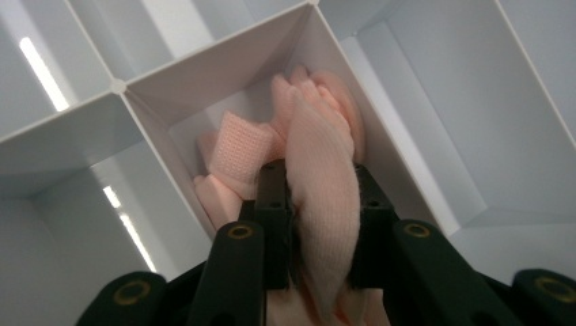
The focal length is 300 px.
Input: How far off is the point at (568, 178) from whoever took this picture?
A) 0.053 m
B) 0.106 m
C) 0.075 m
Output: B
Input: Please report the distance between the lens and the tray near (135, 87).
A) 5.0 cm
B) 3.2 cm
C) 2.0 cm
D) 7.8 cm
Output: D
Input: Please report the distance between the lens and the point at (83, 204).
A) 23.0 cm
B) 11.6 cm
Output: B
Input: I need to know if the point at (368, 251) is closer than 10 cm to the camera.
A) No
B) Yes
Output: B
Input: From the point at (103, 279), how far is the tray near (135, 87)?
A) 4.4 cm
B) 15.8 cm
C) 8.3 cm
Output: C
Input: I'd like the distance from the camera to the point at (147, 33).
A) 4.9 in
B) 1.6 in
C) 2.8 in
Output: A
